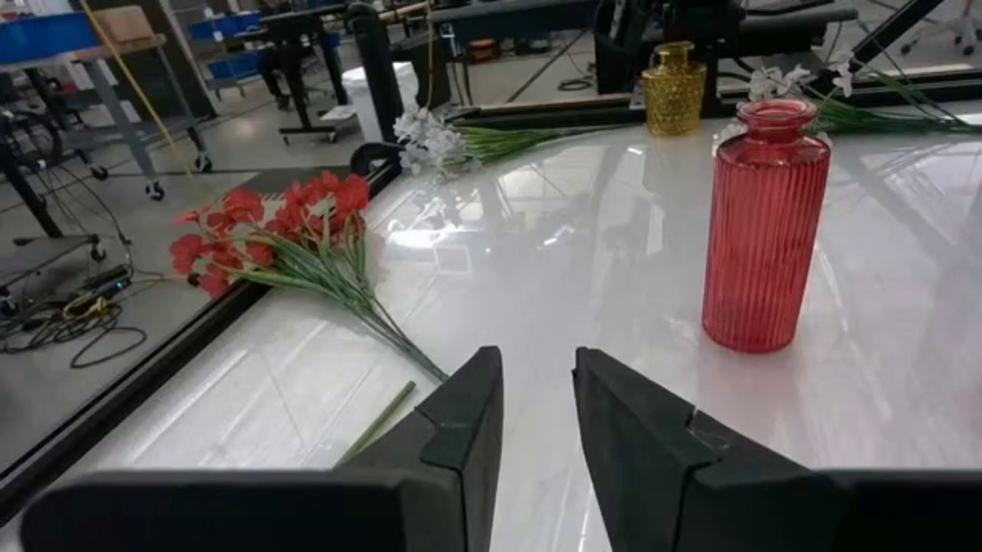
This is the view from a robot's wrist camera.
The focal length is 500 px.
Question: Identify whether the vase at pixel (x=772, y=161) is left or right of the gripper in the image.
Answer: right

Question: Does the TCP fall short of the vase at pixel (x=772, y=161) after 0.06 metres along its heading? Yes or no?
Answer: yes

Question: Need the vertical delta between the gripper's pointing axis and the vase at pixel (x=772, y=161) in end-effector coordinates.
Answer: up by 0.029 metres

